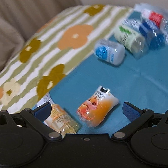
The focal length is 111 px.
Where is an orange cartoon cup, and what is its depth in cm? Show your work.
Pixel: (96, 109)
Edge pixels: (83, 121), (111, 93)
Size in the image = √((111 − 83)² + (121 − 93)²) = 40 px
Physical size ≈ 7.9 cm
Distance = focal length × physical size ÷ size in the image = 111 × 7.9 ÷ 40 = 21.9 cm
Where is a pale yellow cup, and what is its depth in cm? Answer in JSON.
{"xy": [61, 120], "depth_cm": 22.8}
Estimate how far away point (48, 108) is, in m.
0.129
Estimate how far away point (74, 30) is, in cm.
80.7
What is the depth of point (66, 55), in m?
0.698
